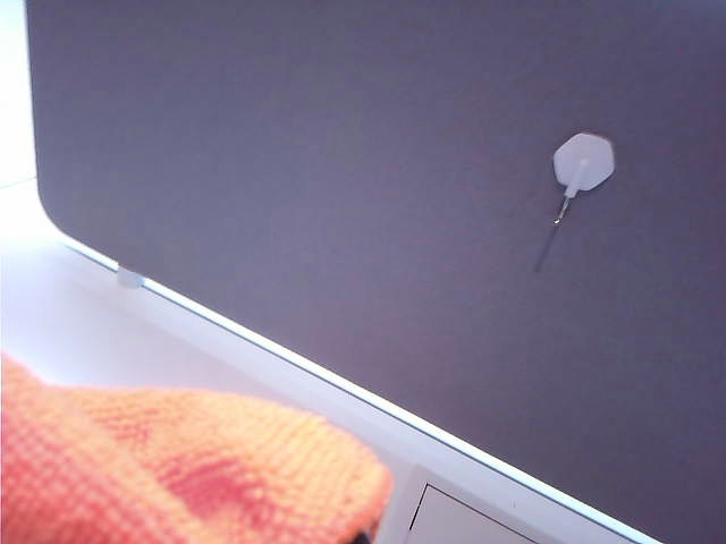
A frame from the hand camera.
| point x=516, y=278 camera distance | 32.5 cm |
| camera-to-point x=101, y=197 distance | 43.5 cm |
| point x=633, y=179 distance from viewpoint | 27.8 cm |
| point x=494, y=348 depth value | 35.3 cm |
